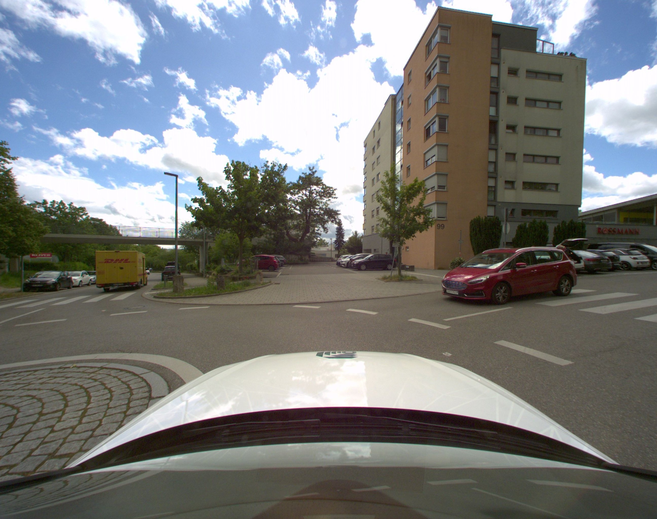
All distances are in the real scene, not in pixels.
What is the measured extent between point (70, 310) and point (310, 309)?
950 centimetres

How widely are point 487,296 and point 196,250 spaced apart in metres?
46.2

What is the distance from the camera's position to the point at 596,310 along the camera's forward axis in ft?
20.0

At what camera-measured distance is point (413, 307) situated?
728 cm

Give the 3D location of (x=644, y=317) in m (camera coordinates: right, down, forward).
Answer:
(6.69, 1.26, 5.28)

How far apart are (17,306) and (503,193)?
34.4 m

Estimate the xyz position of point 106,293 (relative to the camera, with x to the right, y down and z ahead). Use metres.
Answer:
(-14.77, 2.25, 16.03)

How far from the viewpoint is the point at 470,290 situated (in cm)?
734

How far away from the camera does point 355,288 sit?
11.6 metres

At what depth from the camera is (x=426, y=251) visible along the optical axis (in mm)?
24689

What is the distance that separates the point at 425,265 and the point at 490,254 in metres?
16.8

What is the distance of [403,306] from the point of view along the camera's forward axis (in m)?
7.42

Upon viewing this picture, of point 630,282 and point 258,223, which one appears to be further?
point 258,223

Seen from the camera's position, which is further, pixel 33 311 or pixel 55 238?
pixel 55 238

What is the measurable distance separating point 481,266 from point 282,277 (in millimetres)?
12997

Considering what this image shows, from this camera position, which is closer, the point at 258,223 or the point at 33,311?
the point at 33,311

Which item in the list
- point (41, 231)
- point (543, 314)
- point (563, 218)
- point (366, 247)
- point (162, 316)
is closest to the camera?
point (543, 314)

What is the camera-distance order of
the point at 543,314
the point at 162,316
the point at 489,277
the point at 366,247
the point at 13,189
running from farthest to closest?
the point at 366,247 → the point at 13,189 → the point at 162,316 → the point at 489,277 → the point at 543,314

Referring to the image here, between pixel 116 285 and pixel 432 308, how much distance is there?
19.0 m

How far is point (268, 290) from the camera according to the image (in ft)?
39.5

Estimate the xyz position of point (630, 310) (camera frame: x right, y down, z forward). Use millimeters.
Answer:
(7127, 1240, 5902)

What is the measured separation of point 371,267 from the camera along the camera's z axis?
77.5ft

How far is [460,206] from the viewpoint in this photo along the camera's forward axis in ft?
77.0
